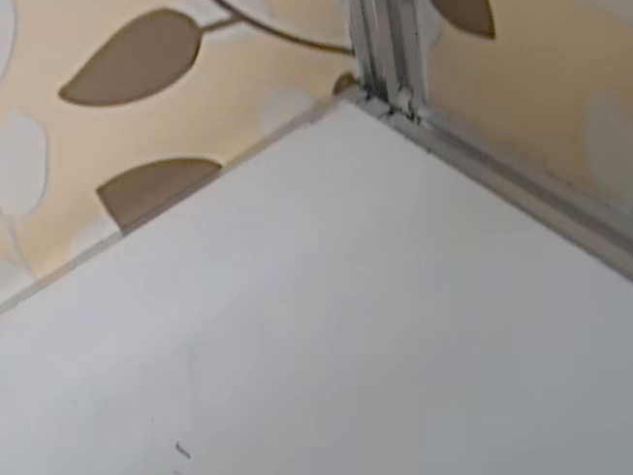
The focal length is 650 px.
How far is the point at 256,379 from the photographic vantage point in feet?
1.219

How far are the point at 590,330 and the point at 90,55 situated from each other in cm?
33.8

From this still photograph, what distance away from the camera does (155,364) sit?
0.395 m

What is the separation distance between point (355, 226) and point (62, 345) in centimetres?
20.6

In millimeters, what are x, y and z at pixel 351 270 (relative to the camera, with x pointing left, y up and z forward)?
(-17, -20, 416)

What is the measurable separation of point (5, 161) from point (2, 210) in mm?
38

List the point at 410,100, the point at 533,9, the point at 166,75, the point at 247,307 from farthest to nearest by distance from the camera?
the point at 410,100, the point at 166,75, the point at 533,9, the point at 247,307

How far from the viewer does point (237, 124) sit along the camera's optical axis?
21.46 inches

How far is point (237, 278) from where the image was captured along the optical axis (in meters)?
0.433

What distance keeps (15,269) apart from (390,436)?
32.3cm

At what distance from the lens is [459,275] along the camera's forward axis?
397 millimetres

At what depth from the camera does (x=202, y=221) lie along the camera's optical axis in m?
0.483

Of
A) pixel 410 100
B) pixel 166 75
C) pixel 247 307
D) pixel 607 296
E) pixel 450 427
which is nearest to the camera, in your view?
pixel 450 427

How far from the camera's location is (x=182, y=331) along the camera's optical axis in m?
0.410

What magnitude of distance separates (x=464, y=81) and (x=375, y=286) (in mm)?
204

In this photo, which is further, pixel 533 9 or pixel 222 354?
pixel 533 9

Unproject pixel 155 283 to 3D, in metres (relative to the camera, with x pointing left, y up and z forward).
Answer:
(0.110, -0.028, 0.448)

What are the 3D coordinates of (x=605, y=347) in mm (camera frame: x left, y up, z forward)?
(-122, -49, 349)

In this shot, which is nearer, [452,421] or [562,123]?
[452,421]

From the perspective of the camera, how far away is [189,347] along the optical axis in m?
0.399

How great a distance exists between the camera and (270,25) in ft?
1.722

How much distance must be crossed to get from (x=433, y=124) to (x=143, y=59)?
0.219m
